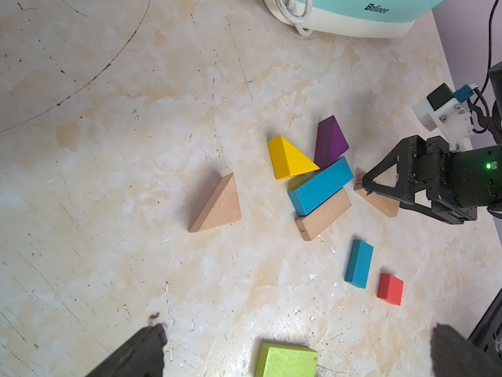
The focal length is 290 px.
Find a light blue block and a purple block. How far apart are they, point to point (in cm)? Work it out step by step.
Light blue block: at (330, 179), depth ≈ 33.5 cm
Purple block: at (333, 145), depth ≈ 33.3 cm
Gap in the image plane ≈ 3.7 cm
Depth gap = 33.5 - 33.3 = 0.2 cm
Total distance = sqrt(gap in the image plane^2 + depth gap^2) = sqrt(3.7^2 + 0.2^2) = 3.7 cm
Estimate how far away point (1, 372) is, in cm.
17.9
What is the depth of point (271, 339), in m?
0.283
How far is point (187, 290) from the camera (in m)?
0.247
